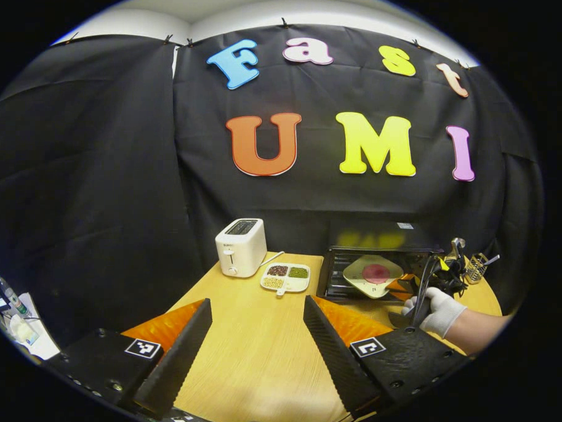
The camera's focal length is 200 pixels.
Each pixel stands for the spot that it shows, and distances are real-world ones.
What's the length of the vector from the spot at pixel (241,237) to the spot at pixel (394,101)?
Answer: 85.8 cm
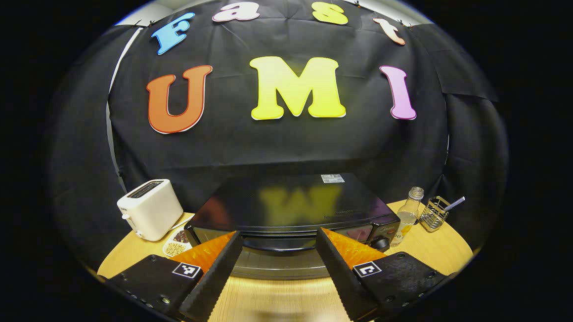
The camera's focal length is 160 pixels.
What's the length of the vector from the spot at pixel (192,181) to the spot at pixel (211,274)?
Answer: 51.7 cm
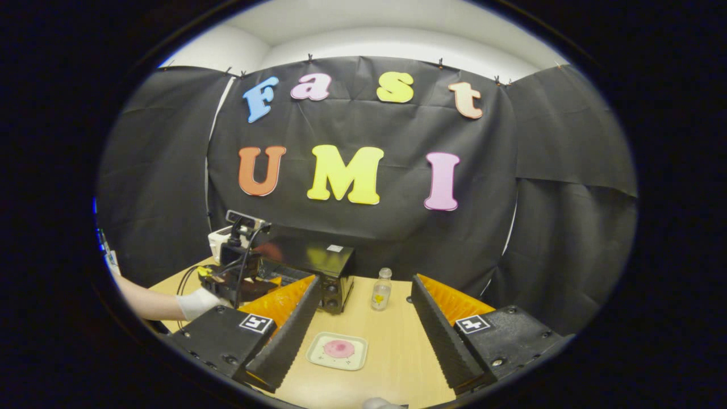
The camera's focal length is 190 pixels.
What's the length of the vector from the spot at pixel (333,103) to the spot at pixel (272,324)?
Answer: 99.2 cm
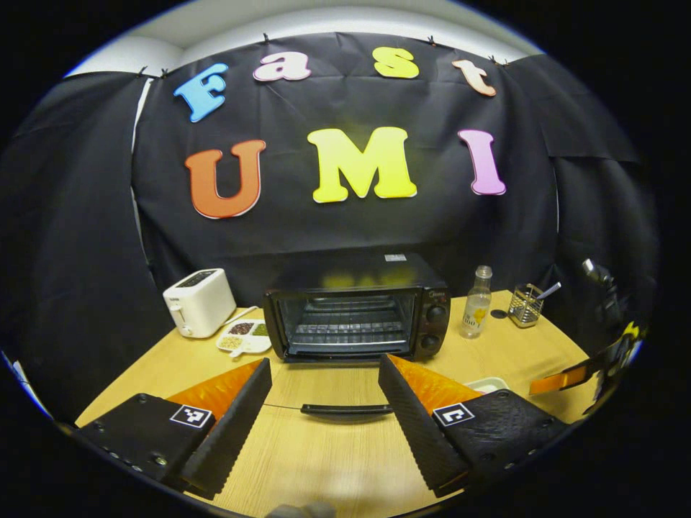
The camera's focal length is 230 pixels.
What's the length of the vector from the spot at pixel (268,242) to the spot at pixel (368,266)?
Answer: 36.3 cm
